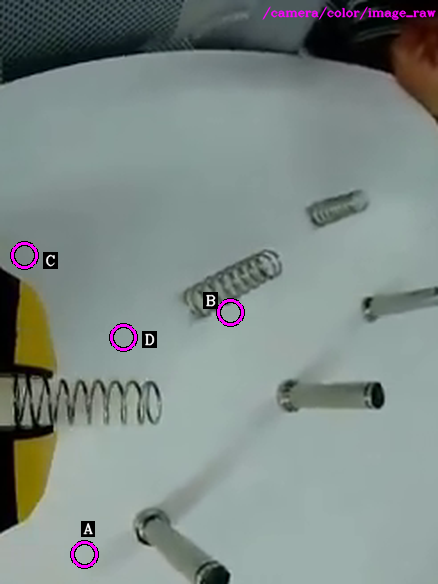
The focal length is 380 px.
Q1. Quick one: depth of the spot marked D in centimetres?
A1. 15.4

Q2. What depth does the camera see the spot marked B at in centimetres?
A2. 18.4

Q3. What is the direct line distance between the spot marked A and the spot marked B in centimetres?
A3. 13.0

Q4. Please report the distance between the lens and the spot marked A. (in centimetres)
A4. 11.9

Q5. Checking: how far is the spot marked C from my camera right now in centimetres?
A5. 14.1

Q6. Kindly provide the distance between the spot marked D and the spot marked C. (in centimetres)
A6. 5.5

